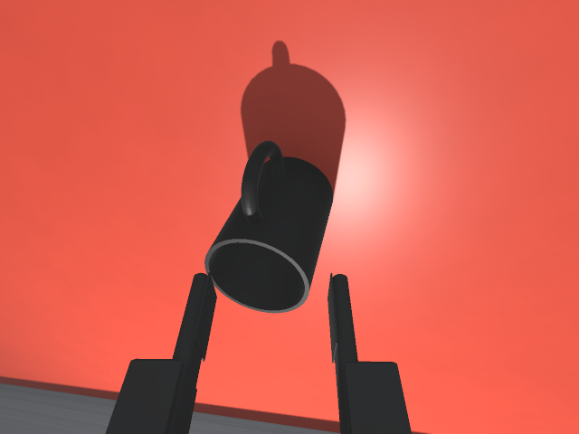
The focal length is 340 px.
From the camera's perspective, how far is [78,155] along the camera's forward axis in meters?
0.344

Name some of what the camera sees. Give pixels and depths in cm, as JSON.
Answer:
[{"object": "mug", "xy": [276, 228], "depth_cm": 21.9}]

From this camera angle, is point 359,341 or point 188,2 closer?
point 188,2

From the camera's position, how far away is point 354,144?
0.262 meters

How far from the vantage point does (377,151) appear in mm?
261

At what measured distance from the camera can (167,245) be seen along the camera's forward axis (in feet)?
1.318

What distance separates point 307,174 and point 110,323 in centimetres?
49.1

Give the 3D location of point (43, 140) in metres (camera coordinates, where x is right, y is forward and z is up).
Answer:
(-0.245, 0.343, 0.076)

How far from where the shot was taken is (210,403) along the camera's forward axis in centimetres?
70.8

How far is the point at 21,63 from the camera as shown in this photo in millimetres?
291

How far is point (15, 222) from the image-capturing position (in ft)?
1.490

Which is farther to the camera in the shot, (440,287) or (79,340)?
(79,340)

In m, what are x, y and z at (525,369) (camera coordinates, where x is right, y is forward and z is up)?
(0.261, 0.381, -0.169)

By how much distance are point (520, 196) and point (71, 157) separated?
1.335 feet

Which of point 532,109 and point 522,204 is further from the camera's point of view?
point 522,204

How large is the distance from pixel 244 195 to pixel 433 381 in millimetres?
389

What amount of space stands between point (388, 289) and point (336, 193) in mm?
128

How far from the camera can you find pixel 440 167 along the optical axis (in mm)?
256
